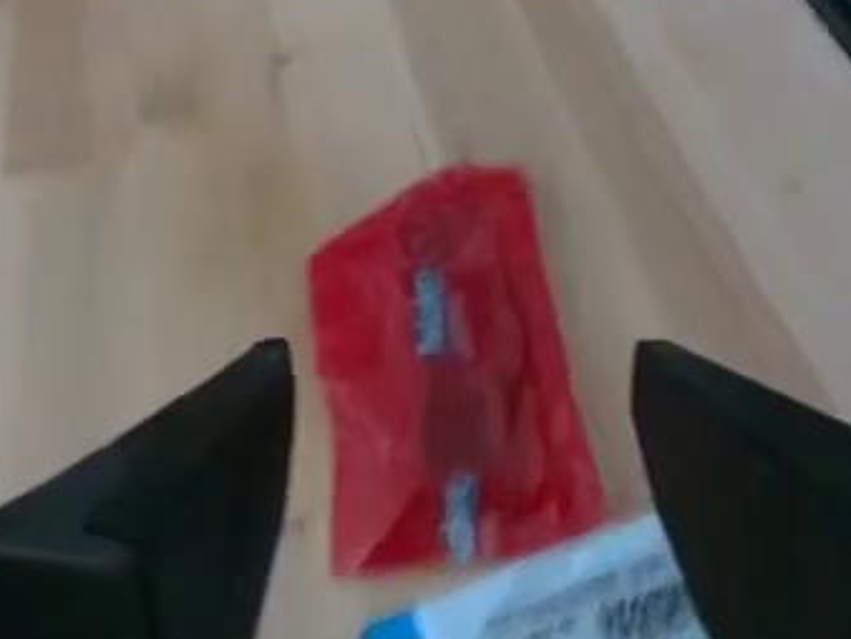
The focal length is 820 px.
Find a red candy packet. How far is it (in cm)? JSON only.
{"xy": [467, 474], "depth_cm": 18.6}
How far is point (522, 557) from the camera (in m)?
0.178
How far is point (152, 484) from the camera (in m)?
0.067
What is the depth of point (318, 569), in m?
0.183
